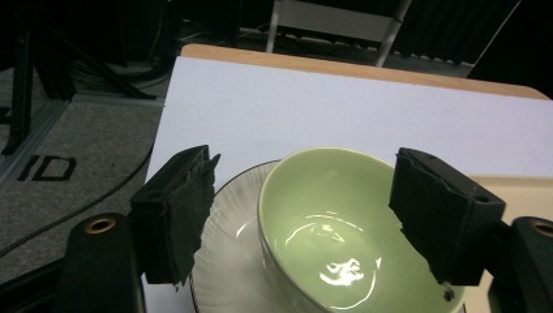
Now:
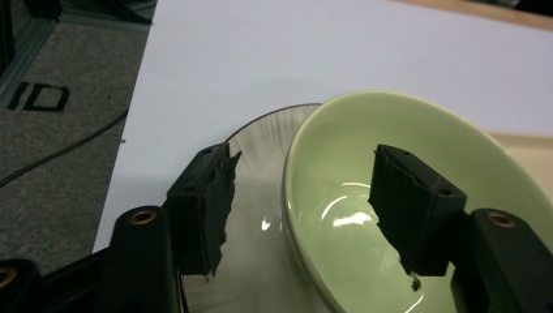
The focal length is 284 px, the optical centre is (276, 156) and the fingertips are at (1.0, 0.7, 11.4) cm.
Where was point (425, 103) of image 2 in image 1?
[368, 157]
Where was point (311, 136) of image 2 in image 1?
[284, 169]
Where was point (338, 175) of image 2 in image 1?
[306, 208]
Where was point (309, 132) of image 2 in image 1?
[284, 166]
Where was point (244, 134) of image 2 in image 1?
[235, 183]
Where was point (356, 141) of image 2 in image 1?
[323, 178]
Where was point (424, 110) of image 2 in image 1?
[367, 162]
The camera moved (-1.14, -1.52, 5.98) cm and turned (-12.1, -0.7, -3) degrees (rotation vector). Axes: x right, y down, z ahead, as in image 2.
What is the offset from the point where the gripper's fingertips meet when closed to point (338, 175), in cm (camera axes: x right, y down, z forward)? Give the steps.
Match in image 1: (306, 208)
Lens distortion: small
Corrected for the turn = (306, 208) rotated by (12.1, 0.7, 3) degrees = (308, 149)
Shift in x = 308 - 338 = -30 px
Pixels from centre = 308 - 276 = 32 px
Depth = (focal length · move right - pixels from centre · move ahead) / shift = (284 · (-1.14) - 32 · 5.98) / (-30) = (-323.76 - 191.36) / (-30) = -515.12 / (-30) = 17.2 cm
Right of the camera = (x - centre x) · depth / focal length = (338 - 276) · 17.2 / 284 = 3.8 cm
Down from the camera = (y - centre y) · depth / focal length = (175 - 156) · 17.2 / 284 = 1.2 cm
Offset = (right, down, depth) - fingertips = (3.8, 1.2, 17.2) - (1.0, 0.7, 11.4) = (2.8, 0.5, 5.8) cm
If I closed now, would that point be between the fingertips? no
